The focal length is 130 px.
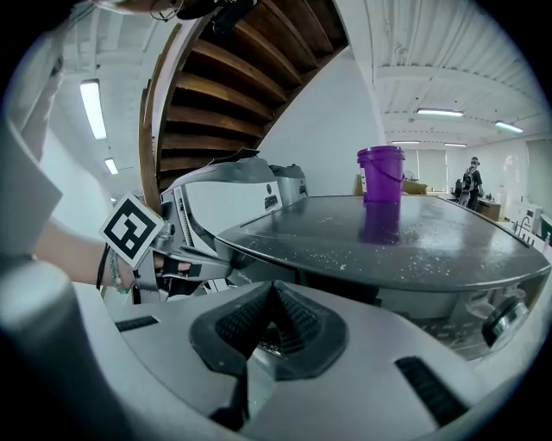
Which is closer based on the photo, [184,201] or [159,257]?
[159,257]

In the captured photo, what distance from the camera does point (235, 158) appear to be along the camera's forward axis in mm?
614

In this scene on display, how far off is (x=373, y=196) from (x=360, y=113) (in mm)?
1329

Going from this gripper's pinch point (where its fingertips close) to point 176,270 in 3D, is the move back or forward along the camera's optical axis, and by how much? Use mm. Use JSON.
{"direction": "forward", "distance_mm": 35}

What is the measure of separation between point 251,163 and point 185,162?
47.62 inches

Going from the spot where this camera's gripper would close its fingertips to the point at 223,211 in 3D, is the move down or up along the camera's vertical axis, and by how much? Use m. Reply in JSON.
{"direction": "up", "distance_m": 0.079}

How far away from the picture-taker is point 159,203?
3.519ft

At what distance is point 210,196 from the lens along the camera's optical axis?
1.570ft

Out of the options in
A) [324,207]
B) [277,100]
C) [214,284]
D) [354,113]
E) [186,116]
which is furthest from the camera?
[277,100]

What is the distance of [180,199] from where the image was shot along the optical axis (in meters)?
0.531

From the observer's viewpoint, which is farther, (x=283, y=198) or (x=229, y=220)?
(x=283, y=198)

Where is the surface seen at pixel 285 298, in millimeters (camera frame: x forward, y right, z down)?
(89, 5, 61)

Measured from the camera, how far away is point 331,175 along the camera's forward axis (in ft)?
4.568

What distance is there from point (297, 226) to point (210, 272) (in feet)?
0.527

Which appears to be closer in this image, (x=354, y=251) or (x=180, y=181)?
(x=354, y=251)

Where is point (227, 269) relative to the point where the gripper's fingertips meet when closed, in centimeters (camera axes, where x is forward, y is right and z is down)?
(8.9, -7.5, 3.0)

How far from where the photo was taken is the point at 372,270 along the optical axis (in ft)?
0.338

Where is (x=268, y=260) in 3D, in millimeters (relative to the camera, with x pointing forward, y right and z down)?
(149, -11, 50)

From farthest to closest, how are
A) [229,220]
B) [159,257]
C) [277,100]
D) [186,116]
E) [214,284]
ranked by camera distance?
[277,100], [186,116], [214,284], [229,220], [159,257]

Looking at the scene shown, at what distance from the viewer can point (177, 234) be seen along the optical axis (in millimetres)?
612

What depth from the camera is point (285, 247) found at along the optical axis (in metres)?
0.158

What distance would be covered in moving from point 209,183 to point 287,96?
5.125 ft

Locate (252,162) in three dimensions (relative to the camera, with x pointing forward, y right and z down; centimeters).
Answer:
(57.5, -11.9, -26.0)

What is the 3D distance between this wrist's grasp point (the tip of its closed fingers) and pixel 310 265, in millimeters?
48

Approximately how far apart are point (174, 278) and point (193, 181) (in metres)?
0.451

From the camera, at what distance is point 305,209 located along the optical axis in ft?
1.171

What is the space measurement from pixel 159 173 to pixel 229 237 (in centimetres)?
148.7
